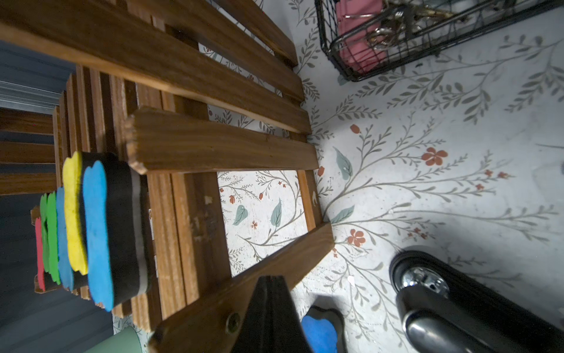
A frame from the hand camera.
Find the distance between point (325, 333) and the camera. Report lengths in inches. 7.4 in
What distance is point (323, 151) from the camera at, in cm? 21.0 cm
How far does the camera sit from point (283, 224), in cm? 23.9 cm
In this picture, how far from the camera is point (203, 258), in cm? 9.3 cm
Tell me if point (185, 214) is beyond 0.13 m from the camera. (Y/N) N
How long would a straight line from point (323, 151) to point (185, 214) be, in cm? 15.6 cm
